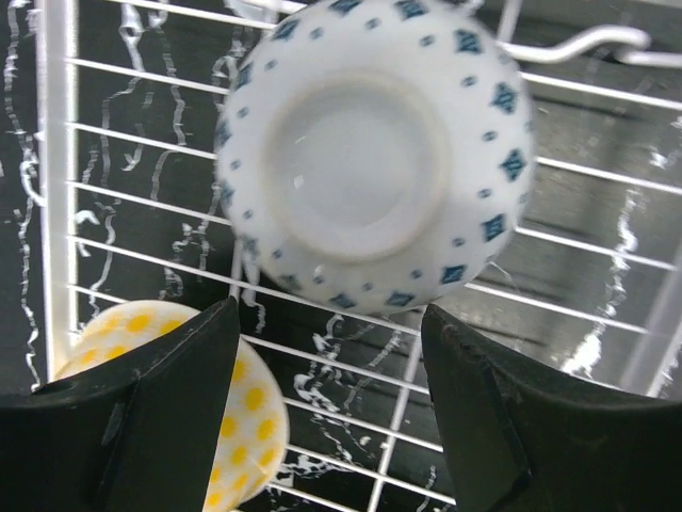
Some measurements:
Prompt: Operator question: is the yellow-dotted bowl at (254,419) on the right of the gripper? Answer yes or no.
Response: No

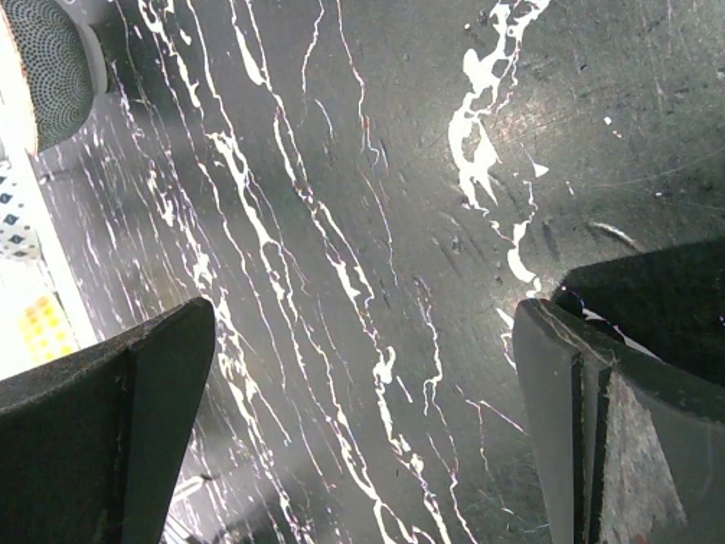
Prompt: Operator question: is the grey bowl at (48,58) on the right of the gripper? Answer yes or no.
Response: No

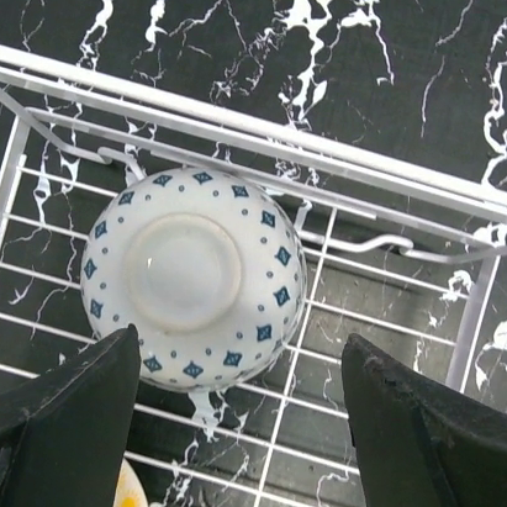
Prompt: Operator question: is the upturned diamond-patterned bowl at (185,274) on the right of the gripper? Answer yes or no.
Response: No

